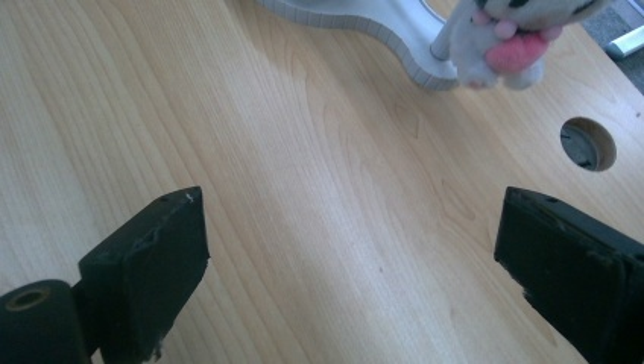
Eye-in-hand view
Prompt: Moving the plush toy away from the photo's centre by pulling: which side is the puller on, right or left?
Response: Right.

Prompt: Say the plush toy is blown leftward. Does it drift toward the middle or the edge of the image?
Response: The middle.

